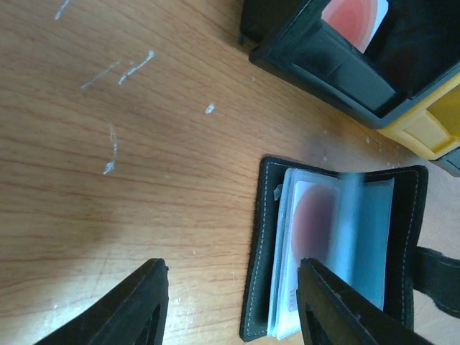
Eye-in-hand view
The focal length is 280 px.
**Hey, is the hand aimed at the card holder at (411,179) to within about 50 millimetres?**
No.

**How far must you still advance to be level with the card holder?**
65 millimetres.

